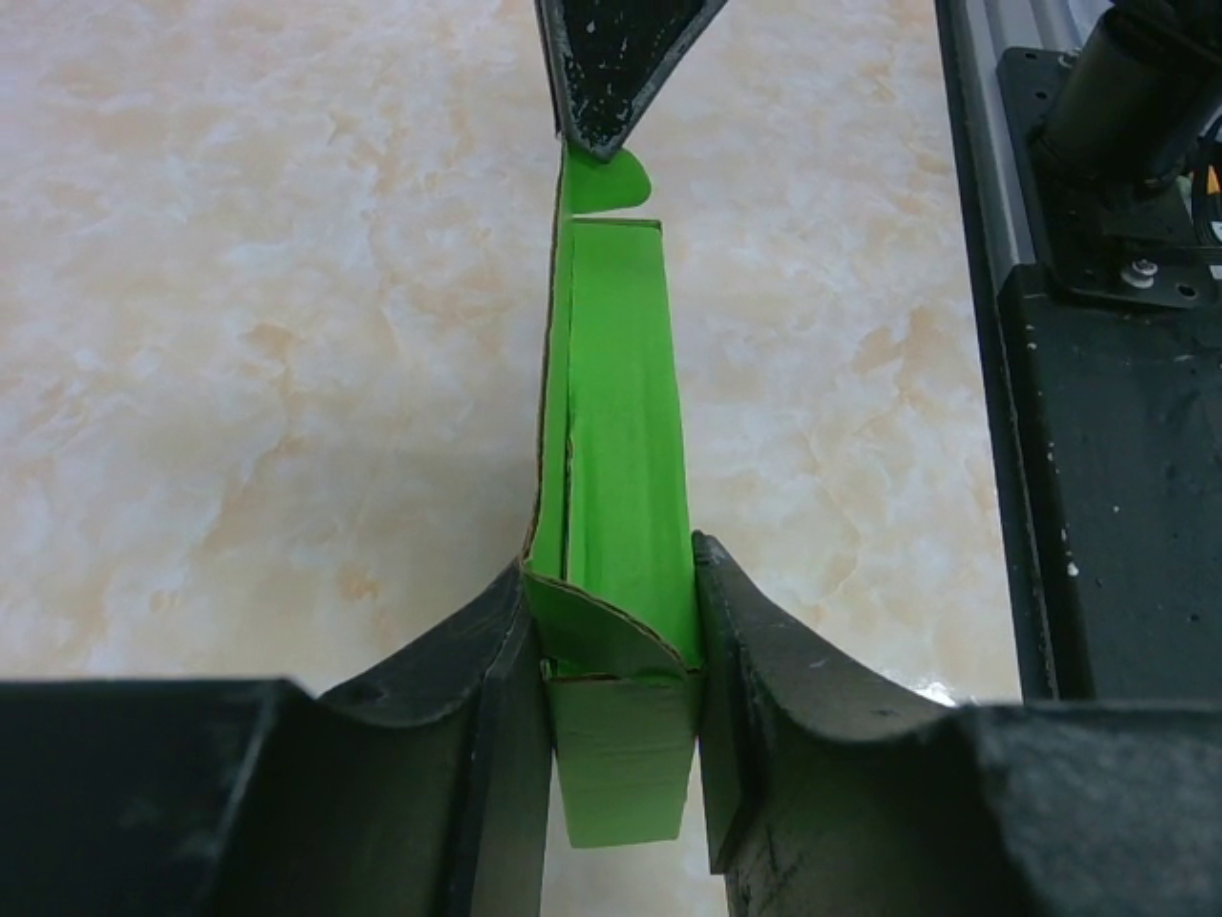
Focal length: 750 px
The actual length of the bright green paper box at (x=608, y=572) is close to 6 in.
